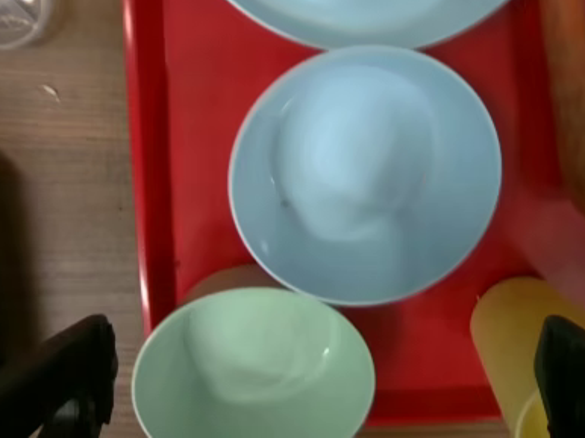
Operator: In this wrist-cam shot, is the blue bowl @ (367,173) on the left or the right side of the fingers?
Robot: right
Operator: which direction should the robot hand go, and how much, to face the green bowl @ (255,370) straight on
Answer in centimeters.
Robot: left: 4.4 centimeters, then down: 16.4 centimeters
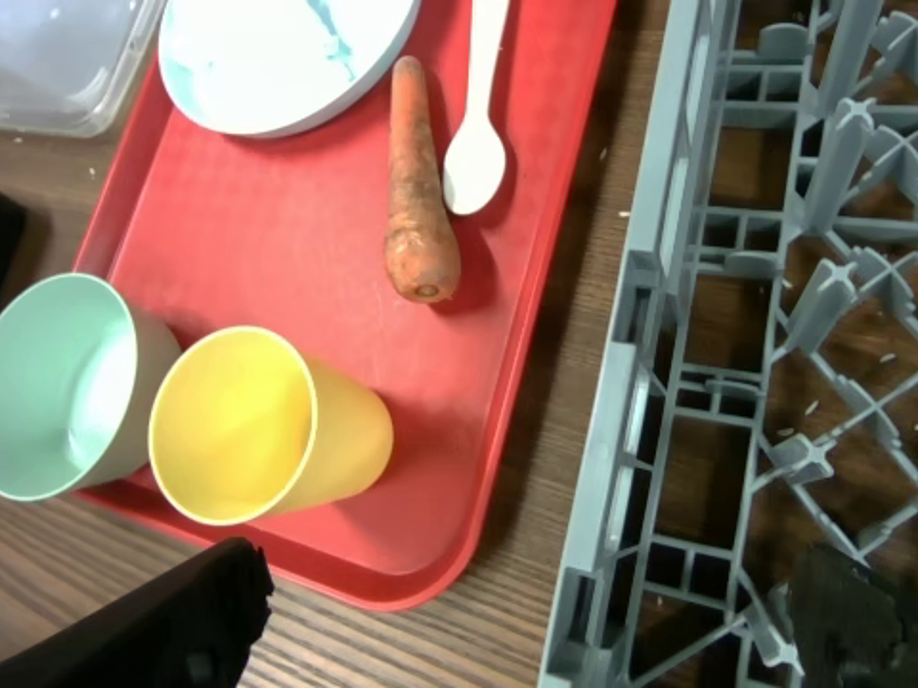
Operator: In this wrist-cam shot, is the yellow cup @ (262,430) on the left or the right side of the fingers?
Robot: left
